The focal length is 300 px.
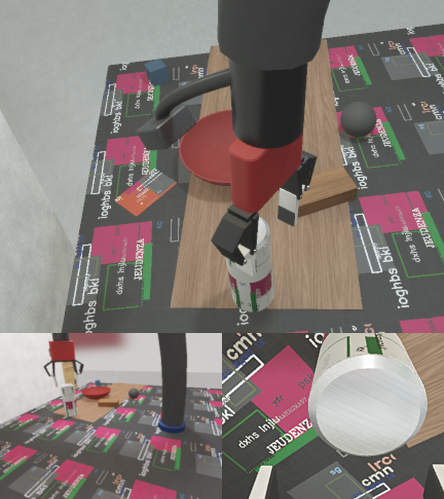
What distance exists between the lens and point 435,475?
13.1 cm

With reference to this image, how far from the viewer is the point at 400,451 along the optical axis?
0.31 m

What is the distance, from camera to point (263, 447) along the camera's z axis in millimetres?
316

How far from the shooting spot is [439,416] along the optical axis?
0.28 metres

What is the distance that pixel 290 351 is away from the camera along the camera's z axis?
0.26 metres

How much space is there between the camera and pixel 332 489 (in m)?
0.34

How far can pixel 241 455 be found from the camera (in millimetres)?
323

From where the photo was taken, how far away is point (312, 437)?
307 millimetres
